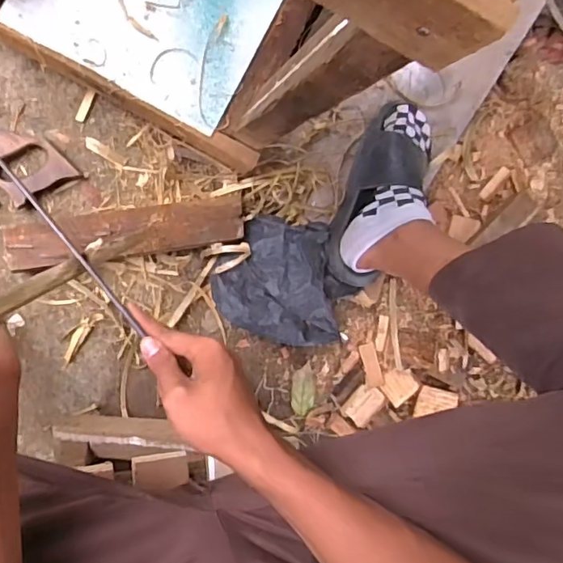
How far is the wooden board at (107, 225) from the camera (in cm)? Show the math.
Edge pixels: (4, 248), (241, 217)
Physical span ≈ 32.3 cm
Span in pixels = sqrt((241 - 4)^2 + (248 - 217)^2) = 239 px
Focal length ≈ 530 px
Distance = focal length * physical span / span in pixels = 530 * 32.3 / 239 = 71.6 cm
